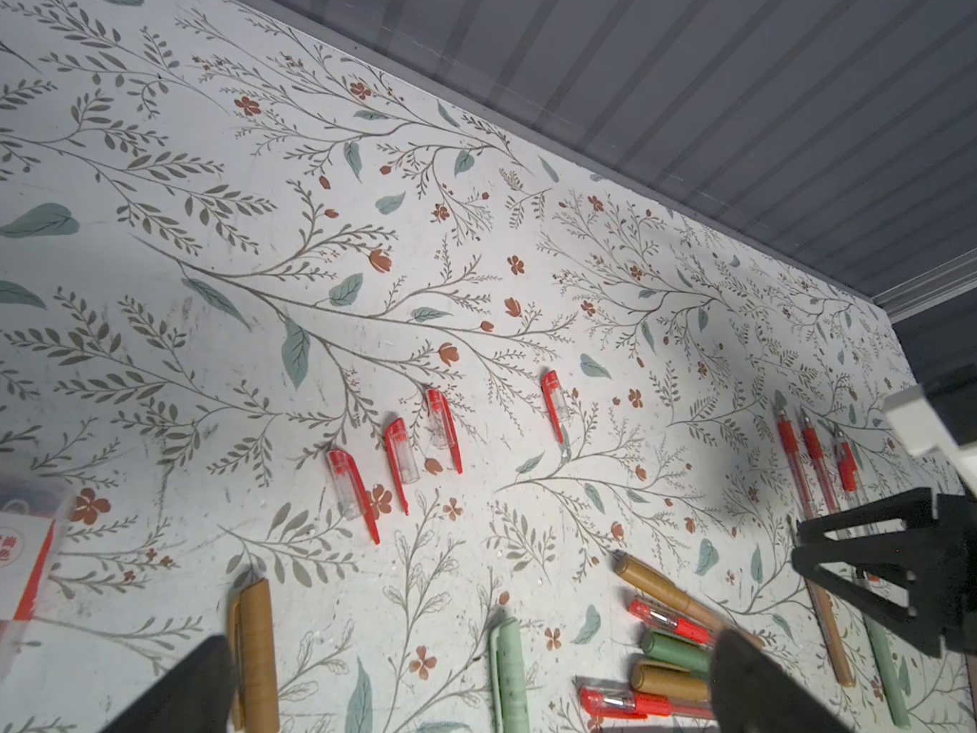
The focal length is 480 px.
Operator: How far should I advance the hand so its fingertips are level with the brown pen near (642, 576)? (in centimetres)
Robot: 16.7 cm
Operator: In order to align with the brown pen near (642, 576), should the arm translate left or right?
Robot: right
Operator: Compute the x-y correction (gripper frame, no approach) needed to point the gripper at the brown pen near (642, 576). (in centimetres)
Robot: right: 11.5 cm, then down: 16.1 cm
